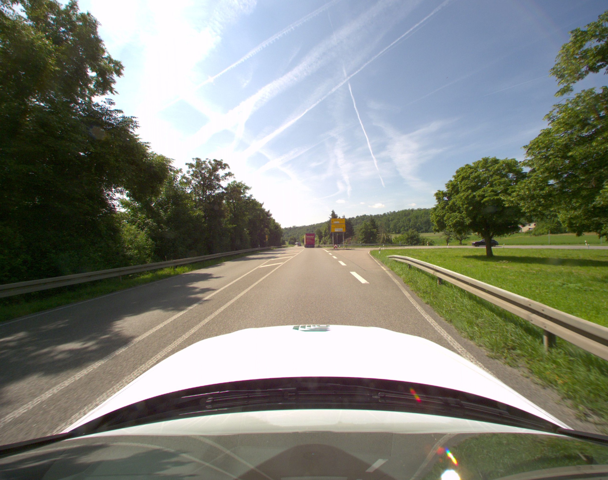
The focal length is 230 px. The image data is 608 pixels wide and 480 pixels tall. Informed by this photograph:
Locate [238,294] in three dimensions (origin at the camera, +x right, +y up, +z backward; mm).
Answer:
(-1982, -1580, -6497)

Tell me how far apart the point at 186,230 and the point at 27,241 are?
11.6m

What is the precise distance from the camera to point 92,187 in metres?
8.96

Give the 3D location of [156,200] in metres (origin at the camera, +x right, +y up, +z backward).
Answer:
(-11.42, 2.86, -17.10)

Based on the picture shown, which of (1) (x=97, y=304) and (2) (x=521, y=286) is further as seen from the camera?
(2) (x=521, y=286)

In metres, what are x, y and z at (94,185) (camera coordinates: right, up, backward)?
(-8.73, 2.16, -9.27)

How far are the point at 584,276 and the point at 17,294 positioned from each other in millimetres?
22782

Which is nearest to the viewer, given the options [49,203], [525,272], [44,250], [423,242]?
[49,203]

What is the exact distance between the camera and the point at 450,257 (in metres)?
24.2

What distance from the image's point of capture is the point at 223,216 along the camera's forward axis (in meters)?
27.7

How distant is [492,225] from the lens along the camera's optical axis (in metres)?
23.3

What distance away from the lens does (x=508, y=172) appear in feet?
69.8

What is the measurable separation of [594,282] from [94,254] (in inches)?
862

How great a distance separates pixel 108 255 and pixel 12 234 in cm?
341

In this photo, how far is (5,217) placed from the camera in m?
8.43

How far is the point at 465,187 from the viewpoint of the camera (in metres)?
23.0

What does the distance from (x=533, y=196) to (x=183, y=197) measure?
2291 cm

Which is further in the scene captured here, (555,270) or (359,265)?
(555,270)

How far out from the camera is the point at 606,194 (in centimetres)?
884

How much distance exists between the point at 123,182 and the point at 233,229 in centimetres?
2178

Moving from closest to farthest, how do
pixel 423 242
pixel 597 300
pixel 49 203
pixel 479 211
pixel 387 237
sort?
pixel 597 300 < pixel 49 203 < pixel 479 211 < pixel 423 242 < pixel 387 237

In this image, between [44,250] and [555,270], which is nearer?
[44,250]

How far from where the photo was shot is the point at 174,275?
12.1 meters
